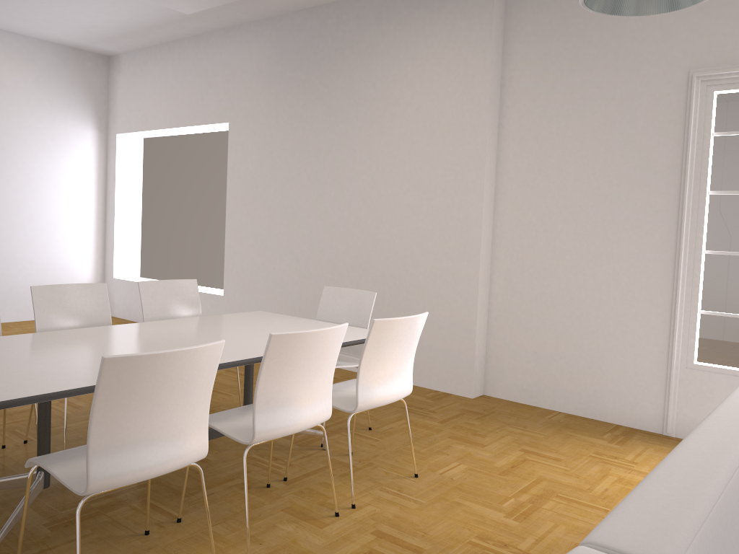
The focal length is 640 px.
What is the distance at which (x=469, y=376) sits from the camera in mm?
5258

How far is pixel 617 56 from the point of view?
4659 millimetres

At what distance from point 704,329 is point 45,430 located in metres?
4.04

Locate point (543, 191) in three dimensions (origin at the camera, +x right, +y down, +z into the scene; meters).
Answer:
(1.36, -0.57, 5.03)

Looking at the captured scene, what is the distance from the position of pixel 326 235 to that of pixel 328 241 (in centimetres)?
6

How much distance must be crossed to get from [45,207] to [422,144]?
17.2 ft

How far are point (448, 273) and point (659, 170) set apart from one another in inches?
70.4

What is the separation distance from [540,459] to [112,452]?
2.67 meters

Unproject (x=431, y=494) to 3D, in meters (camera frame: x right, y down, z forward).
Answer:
(0.32, 1.19, 3.31)

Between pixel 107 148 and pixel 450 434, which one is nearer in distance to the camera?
pixel 450 434

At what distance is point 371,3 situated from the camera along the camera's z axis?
5.83m

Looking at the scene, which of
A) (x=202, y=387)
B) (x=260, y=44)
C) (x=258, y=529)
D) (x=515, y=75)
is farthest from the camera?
(x=260, y=44)

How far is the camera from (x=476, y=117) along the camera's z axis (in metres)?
5.18

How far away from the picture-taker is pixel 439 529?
2.92 metres

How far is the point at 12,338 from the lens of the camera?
323 centimetres

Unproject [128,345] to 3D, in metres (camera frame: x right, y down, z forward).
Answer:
(-1.20, 0.41, 3.18)

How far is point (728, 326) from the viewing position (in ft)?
14.1

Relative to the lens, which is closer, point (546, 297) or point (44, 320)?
point (44, 320)

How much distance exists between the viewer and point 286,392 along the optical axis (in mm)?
2696

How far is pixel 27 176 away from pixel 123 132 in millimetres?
1285

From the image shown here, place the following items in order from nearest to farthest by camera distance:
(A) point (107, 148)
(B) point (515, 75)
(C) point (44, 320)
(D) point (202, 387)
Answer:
(D) point (202, 387) < (C) point (44, 320) < (B) point (515, 75) < (A) point (107, 148)

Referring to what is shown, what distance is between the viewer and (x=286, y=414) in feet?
8.89
